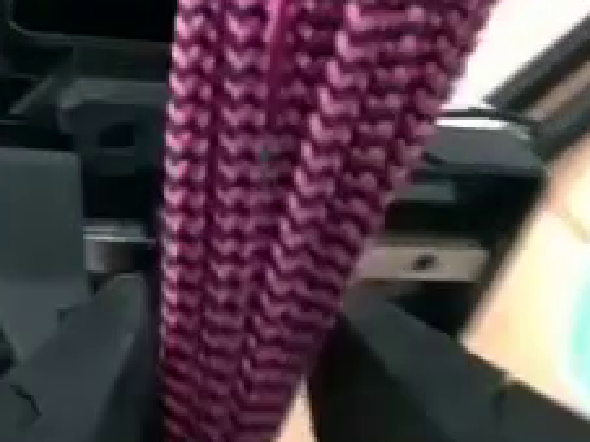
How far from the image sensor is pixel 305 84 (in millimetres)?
74

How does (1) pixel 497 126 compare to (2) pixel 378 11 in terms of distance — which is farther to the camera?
(1) pixel 497 126

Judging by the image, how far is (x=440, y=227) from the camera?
18.6 centimetres

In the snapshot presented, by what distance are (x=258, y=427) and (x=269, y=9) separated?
0.043 meters

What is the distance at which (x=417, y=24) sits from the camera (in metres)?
0.070

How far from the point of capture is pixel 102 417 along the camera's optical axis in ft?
0.219

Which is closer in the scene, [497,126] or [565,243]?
[497,126]

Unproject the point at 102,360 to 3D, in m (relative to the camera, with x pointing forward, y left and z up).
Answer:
(0.077, 0.018, -0.013)

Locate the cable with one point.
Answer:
(331, 29)

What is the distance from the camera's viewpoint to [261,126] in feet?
0.246

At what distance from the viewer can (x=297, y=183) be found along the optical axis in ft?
0.253

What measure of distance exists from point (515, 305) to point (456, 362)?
16.79 inches

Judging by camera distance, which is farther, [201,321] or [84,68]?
[84,68]

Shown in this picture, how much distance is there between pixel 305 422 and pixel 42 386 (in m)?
0.476

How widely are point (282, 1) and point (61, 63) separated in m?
0.096

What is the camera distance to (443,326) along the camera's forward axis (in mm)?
201

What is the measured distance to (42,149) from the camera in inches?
5.65

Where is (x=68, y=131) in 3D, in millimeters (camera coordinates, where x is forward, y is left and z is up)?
(146, 41, 16)
